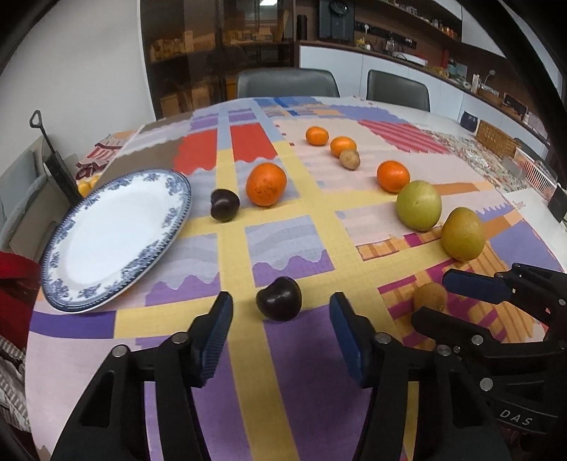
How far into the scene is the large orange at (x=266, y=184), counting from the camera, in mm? Depth: 187 mm.
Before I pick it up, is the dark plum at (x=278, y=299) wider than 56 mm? No
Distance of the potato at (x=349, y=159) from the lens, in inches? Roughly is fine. 10 in or so.
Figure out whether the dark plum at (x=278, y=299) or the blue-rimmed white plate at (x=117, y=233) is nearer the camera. Pretty sure it's the dark plum.
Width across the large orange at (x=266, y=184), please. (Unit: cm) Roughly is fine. About 4 cm across.
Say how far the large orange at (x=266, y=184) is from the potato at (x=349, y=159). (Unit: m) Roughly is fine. Approximately 0.13 m.
